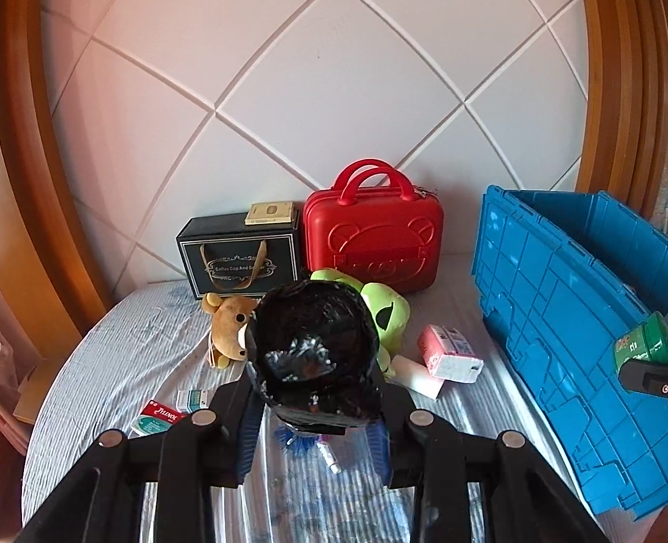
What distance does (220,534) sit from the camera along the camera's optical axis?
0.985 ft

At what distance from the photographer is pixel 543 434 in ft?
1.308

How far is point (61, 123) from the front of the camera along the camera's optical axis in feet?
1.693

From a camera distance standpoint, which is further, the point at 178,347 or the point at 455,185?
the point at 455,185

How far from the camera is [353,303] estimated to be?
0.111 meters

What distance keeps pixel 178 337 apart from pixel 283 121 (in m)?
0.542

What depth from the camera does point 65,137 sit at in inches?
21.28

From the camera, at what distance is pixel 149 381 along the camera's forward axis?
0.523 m

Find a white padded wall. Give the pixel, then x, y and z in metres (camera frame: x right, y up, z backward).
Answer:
(290, 86), at (-0.089, 0.408, -0.603)

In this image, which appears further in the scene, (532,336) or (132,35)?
(132,35)

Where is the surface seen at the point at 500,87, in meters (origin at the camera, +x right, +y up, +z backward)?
(0.444, 0.479, -0.633)

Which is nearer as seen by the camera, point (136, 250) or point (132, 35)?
point (132, 35)

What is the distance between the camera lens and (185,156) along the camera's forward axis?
0.651 m

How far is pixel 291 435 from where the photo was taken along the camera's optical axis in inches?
17.01

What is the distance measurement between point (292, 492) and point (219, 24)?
887 mm

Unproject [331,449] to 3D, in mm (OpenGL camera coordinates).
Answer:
(0, -268, -422)

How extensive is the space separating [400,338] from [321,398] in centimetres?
48.1

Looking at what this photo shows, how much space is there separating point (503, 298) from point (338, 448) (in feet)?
1.212
